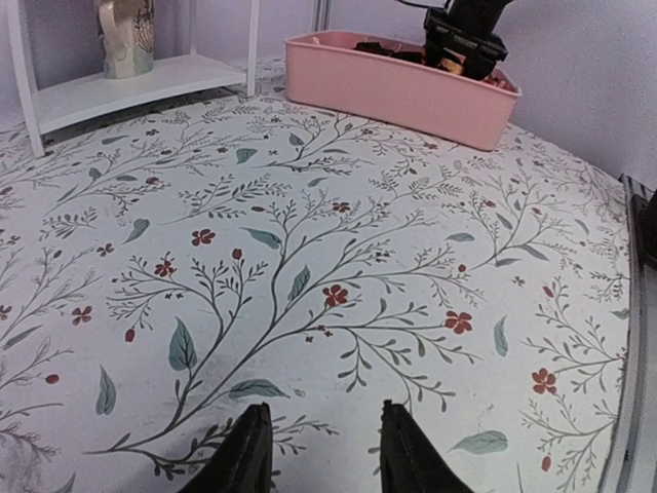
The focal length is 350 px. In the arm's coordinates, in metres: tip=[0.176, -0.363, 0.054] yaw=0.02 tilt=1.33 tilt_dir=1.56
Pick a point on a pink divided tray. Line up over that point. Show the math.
Pink divided tray: at (457, 108)
Spot straight below the gripper: (311, 460)
Offset right in the picture ~ 0.154 m
Offset up in the picture ~ 0.348 m
Picture right, in the arm's axes = (cos(yaw), sin(yaw)) = (cos(0.02), sin(0.02)) = (1.000, 0.020)
Picture up, in the arm's axes = (-sin(yaw), cos(yaw)) = (-0.020, 1.000)
Move = offset right * picture right + offset up * picture up = 0.154 * (1.000, 0.020) + 0.348 * (-0.020, 1.000) = (0.147, 0.351) m
Target = tip + move = (0.176, -0.363) + (0.147, 0.351) = (0.323, -0.012) m
Distance to move = sqrt(0.147**2 + 0.351**2) = 0.381 m
Lined up already (within 0.02 m)? 0.381 >= 0.02, so no
